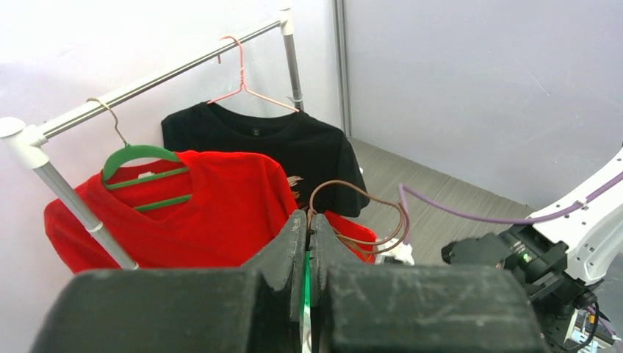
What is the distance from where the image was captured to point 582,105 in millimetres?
691

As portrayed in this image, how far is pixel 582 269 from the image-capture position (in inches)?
20.98

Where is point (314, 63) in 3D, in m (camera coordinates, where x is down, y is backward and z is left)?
(-0.358, -0.990, -0.011)

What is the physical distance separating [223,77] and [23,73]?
0.377 m

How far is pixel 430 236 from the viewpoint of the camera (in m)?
0.842

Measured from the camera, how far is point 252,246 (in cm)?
66.6

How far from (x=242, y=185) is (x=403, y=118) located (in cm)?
66.9

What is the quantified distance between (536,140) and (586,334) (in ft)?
1.444

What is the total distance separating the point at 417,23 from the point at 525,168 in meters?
0.487

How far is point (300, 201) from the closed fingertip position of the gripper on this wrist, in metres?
0.662

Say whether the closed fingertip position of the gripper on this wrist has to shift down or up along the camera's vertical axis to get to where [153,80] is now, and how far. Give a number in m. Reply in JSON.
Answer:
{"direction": "up", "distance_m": 0.165}

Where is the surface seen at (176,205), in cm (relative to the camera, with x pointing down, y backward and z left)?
(4.8, -56.8, 24.1)

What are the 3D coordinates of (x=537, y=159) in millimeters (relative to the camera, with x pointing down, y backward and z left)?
(-48, -821, -590)

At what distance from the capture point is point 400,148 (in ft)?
3.665

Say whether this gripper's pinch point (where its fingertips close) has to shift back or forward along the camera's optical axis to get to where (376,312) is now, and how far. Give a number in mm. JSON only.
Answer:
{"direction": "back", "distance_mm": 118}

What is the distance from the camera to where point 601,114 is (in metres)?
0.679

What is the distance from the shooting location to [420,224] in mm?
873

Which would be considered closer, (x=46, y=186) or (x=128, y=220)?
(x=128, y=220)

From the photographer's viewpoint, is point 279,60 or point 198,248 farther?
point 279,60

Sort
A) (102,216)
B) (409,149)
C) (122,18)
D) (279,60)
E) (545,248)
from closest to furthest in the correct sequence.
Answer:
(545,248), (102,216), (122,18), (279,60), (409,149)

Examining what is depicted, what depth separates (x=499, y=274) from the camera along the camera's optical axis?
35 mm

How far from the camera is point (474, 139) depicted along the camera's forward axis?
910 mm

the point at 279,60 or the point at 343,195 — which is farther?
the point at 279,60

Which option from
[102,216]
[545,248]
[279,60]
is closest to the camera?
[545,248]

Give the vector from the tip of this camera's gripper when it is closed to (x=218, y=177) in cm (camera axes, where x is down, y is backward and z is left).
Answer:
(-1.9, -38.8, 15.4)

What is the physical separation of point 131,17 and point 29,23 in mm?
154

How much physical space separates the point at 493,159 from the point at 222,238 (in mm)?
768
